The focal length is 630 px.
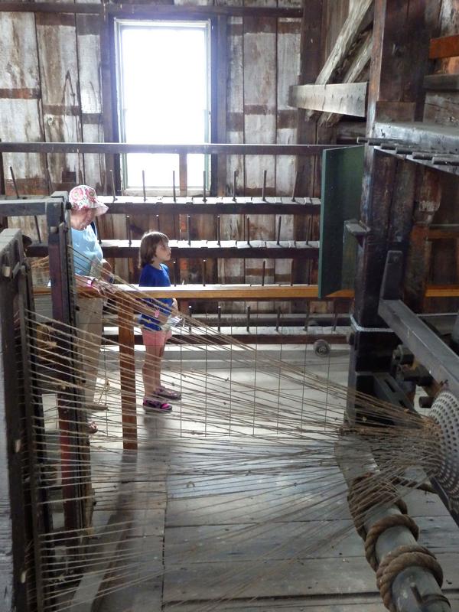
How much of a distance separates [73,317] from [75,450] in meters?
0.45

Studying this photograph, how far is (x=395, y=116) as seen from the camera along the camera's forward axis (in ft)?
8.45

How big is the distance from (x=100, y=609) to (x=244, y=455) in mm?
714

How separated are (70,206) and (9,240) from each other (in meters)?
0.59

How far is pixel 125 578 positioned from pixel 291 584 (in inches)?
23.7

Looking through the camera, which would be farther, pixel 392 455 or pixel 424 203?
pixel 424 203

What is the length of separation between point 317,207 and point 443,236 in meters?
1.25

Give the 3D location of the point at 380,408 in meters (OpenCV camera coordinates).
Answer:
(0.51, 0.35, 2.14)

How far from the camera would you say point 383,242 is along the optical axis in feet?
9.02

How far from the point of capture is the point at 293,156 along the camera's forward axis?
520cm

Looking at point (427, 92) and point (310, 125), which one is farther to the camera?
point (310, 125)

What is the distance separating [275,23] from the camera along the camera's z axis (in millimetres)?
4906

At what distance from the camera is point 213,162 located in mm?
5203

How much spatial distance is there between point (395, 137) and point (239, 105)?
9.62ft

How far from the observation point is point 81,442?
7.07 ft

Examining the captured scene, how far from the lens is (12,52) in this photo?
484 cm

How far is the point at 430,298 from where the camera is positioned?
3.65 meters

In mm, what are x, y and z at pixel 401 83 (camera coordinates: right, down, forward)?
(695, -899, 2566)

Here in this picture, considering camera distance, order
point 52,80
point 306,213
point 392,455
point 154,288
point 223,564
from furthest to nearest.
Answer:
point 52,80, point 306,213, point 154,288, point 223,564, point 392,455

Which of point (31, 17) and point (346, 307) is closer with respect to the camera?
point (31, 17)

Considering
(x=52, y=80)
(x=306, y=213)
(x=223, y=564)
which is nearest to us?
(x=223, y=564)

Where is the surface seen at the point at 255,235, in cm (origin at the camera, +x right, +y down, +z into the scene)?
(22, -60, 536)

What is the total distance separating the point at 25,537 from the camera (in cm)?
149
